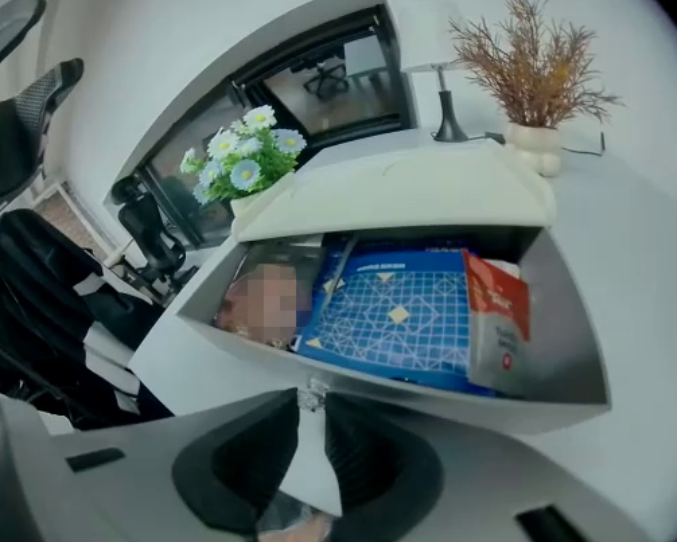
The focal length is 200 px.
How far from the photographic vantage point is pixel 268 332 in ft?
0.424

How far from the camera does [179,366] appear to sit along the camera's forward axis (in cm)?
16.4

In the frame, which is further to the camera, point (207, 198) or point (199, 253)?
point (199, 253)

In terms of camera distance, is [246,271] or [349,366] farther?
[246,271]

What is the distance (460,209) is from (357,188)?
0.293 ft

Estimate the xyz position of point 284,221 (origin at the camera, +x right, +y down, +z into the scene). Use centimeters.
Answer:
(-4.6, -4.4, 16.9)

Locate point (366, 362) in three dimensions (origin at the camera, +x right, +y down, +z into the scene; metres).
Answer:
(0.016, 0.048, 0.101)

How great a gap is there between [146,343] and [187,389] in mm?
147

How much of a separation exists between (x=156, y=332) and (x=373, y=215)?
1.055 feet

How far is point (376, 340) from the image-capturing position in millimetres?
108

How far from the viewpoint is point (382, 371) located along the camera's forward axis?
9.5 centimetres

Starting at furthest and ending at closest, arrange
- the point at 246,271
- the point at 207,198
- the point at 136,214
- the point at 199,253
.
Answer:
the point at 199,253 → the point at 136,214 → the point at 207,198 → the point at 246,271

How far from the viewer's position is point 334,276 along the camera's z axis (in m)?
0.151

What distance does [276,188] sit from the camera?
228mm

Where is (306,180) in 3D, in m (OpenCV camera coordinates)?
(-0.038, -0.113, 0.241)

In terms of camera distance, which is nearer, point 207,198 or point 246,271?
point 246,271

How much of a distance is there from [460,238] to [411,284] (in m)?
0.055

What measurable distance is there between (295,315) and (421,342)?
7.9 centimetres

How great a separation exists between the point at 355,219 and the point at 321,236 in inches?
1.72

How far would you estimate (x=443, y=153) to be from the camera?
0.180 metres

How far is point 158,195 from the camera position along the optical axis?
1.663 meters

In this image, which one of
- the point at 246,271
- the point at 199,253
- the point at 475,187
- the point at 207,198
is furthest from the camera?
the point at 199,253

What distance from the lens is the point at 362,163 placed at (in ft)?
0.715
